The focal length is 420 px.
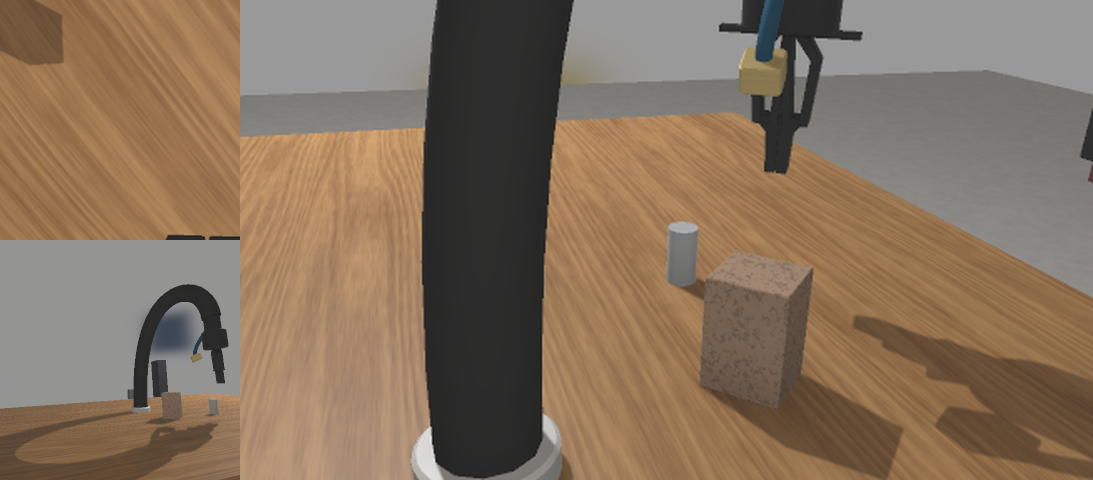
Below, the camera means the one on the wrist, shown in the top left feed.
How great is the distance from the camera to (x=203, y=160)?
0.216 meters

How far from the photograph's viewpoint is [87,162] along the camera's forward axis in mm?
236

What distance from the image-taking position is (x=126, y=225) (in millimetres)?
241

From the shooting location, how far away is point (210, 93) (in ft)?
0.672

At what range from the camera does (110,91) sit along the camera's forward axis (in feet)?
0.722
